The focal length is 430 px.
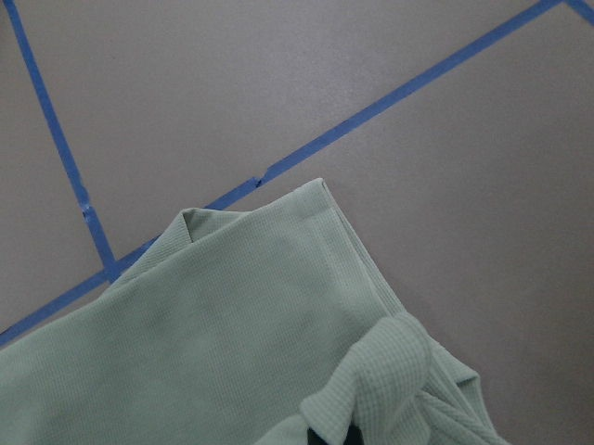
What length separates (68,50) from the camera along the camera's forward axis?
0.403m

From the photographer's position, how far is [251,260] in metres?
0.296

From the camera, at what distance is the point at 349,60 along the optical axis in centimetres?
33.6

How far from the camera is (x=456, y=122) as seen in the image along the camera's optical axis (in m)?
0.301

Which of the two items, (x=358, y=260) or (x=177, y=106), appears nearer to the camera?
(x=358, y=260)

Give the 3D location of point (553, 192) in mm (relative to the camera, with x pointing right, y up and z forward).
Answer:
(162, 18, 272)

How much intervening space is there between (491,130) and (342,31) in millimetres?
143

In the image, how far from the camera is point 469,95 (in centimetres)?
30.6

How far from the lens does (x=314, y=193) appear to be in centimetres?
30.1

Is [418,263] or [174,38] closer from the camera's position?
[418,263]

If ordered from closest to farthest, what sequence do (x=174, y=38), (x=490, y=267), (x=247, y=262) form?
1. (x=490, y=267)
2. (x=247, y=262)
3. (x=174, y=38)

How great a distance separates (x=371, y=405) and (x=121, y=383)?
0.195m

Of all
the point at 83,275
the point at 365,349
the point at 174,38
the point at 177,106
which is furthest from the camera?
the point at 174,38

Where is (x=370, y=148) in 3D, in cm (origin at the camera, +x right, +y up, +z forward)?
(5.2, 5.2, 30.7)

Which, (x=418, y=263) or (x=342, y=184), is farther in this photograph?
(x=342, y=184)

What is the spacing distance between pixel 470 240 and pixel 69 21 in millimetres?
417

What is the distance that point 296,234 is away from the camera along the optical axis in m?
0.295

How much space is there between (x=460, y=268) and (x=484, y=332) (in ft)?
0.131

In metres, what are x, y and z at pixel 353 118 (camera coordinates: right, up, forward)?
(0.041, 0.076, 0.318)

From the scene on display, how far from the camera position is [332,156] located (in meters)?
0.311

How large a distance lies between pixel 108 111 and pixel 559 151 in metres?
0.349

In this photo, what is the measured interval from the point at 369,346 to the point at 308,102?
0.216 metres

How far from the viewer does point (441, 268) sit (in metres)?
0.270
